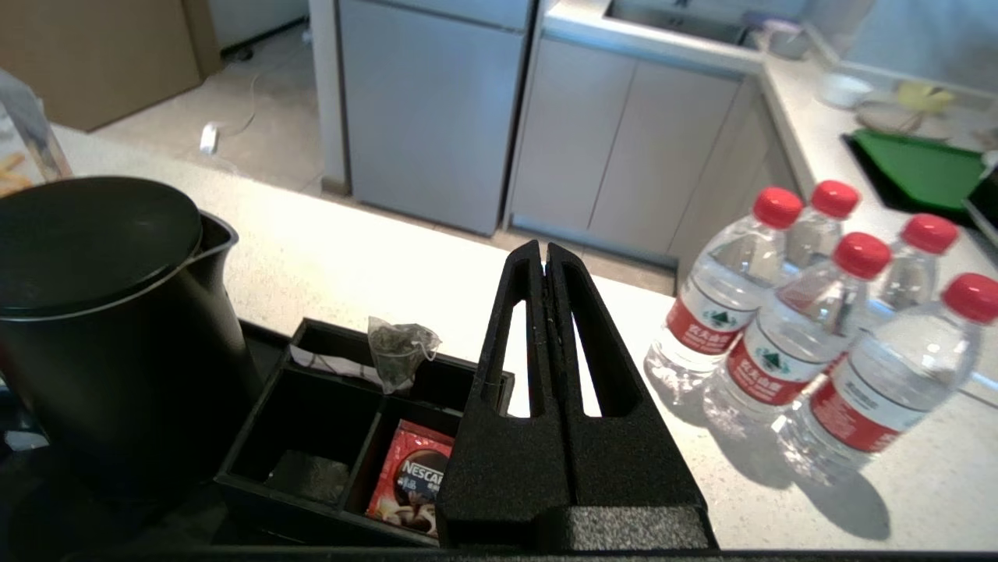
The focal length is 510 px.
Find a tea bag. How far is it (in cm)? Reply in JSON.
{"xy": [400, 349], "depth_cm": 33.0}
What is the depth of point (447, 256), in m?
0.561
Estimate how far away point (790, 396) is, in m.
0.413
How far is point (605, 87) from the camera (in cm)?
163.4
